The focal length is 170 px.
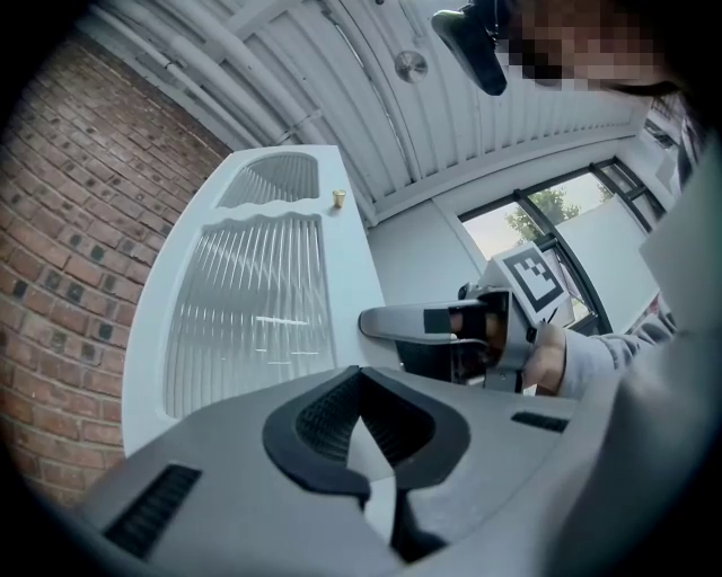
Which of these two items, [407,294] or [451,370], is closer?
[451,370]

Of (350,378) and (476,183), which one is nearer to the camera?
(350,378)

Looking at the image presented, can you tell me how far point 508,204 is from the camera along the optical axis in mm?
1510

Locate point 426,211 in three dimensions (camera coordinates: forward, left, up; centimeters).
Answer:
(158.5, -67.2, 77.7)

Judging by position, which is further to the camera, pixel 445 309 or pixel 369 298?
pixel 369 298

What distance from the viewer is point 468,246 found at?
4.158 ft

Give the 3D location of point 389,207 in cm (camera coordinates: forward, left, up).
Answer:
(164.1, -29.6, 81.9)

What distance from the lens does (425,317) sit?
11.8 centimetres

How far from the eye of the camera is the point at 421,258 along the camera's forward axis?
4.717ft

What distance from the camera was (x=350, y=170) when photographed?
140.3 centimetres

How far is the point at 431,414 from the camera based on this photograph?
55 millimetres

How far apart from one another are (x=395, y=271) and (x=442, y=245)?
48.1 centimetres

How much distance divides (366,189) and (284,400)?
1895mm

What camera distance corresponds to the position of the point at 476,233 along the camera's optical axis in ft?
5.26

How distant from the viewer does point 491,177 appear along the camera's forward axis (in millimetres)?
1347

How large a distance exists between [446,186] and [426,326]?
189.0 centimetres

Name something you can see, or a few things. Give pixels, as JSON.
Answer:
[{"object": "window", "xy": [542, 209]}, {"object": "glass", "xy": [254, 303]}, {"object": "small brass knob", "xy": [337, 200]}]

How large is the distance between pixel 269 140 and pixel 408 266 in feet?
4.56
